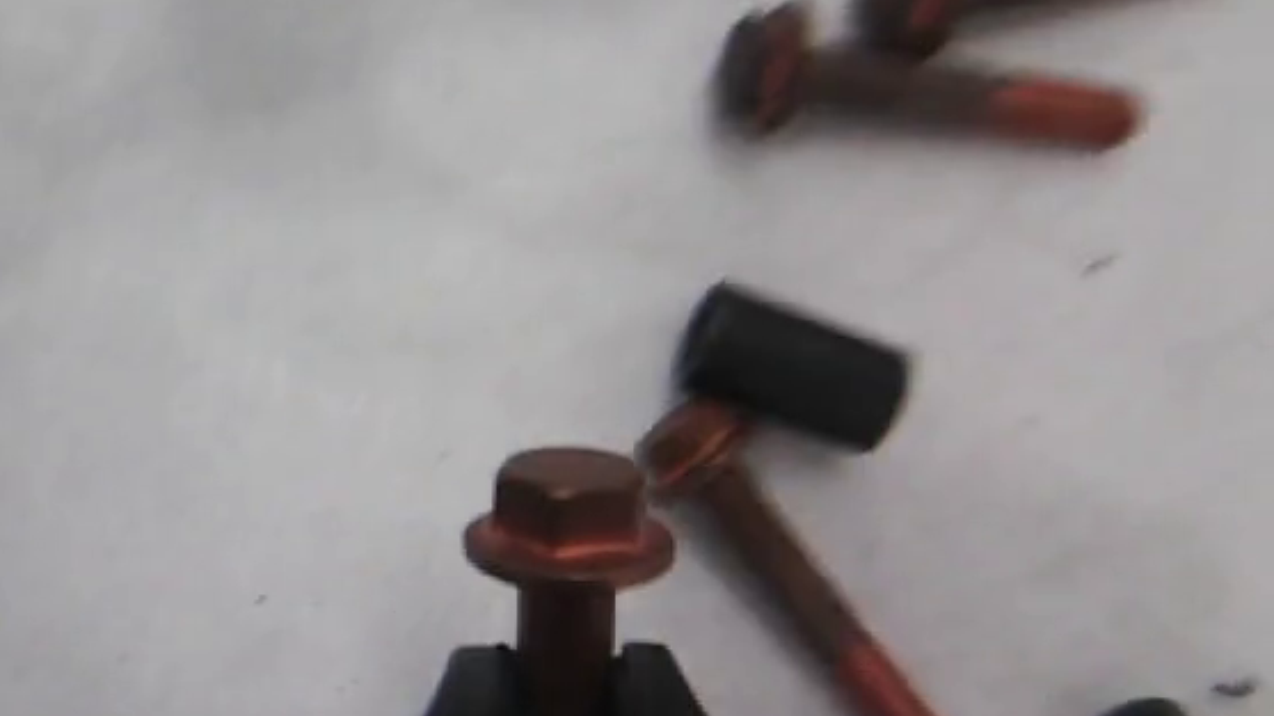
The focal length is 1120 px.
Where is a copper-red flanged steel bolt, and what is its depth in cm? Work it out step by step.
Position in the image: (774, 74)
Edges: (722, 63), (1085, 83)
Span in the image = sqrt((1085 - 722)^2 + (83 - 63)^2) = 364 px
Real span: about 6.5 cm
Distance = focal length * real span / span in the image = 1120 * 6.5 / 364 = 20.0 cm
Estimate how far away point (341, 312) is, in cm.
18.7
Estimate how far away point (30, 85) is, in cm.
18.1
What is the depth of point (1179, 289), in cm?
21.1
